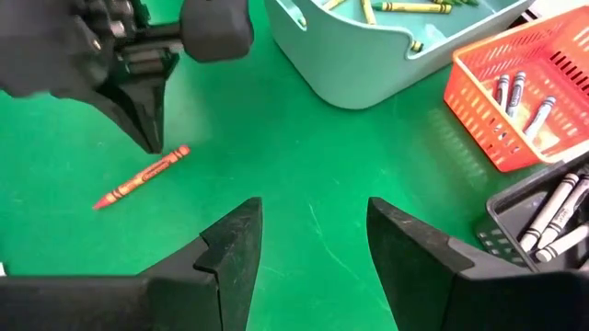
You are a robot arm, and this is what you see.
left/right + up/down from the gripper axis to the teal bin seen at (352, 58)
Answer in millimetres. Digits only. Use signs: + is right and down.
+32, -50
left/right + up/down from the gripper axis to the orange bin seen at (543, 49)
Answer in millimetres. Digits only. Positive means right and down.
+244, -58
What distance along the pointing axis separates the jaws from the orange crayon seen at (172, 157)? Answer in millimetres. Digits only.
160
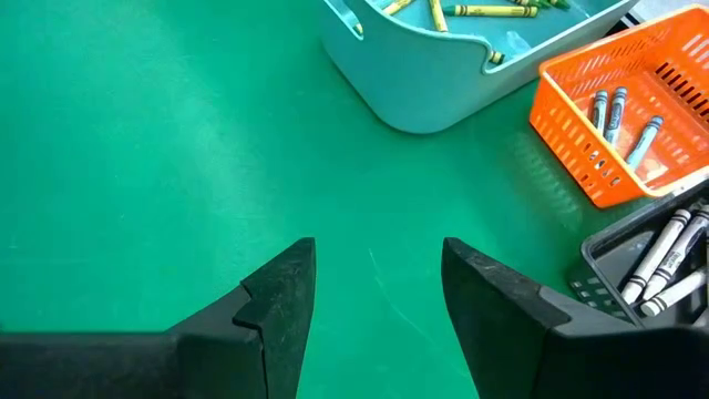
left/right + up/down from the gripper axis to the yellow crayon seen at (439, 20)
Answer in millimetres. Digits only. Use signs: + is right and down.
+69, -91
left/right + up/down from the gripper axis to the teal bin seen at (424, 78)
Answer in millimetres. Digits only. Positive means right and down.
+32, -46
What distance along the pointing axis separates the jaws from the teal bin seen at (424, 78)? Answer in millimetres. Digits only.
131
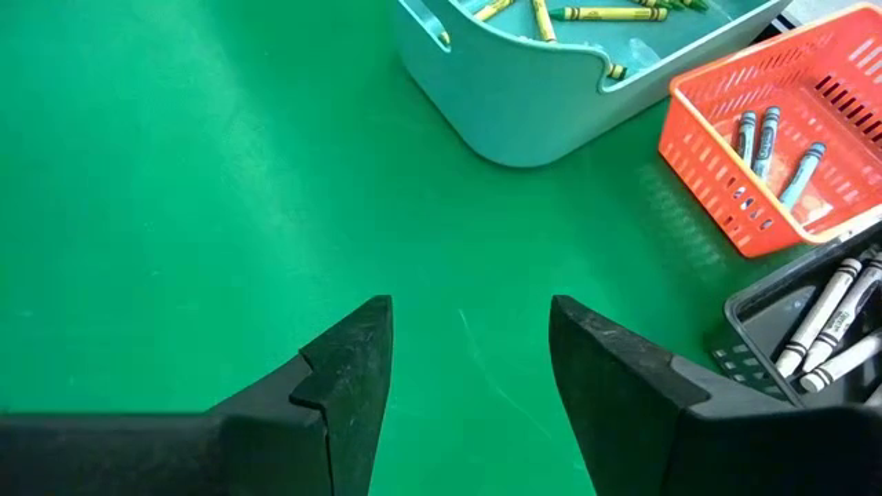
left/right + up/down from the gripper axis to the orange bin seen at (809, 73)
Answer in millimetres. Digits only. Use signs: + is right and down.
+242, -58
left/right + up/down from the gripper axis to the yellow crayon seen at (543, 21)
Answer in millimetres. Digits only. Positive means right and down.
+67, -94
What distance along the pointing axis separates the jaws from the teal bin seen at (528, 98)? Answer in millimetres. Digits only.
129
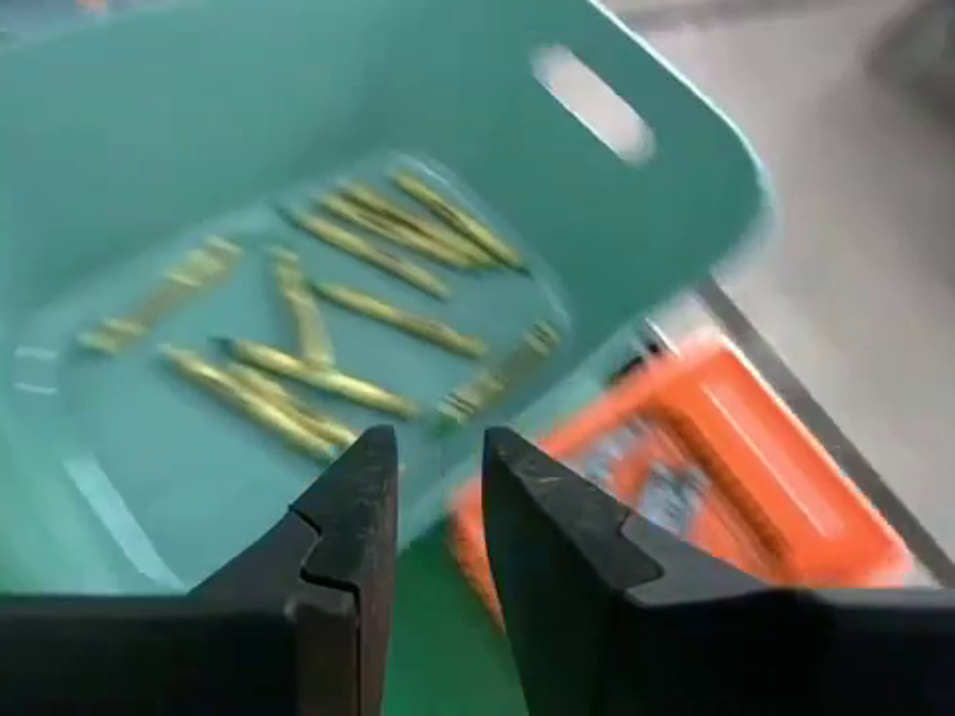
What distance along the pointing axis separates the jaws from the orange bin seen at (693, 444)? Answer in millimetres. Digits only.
172
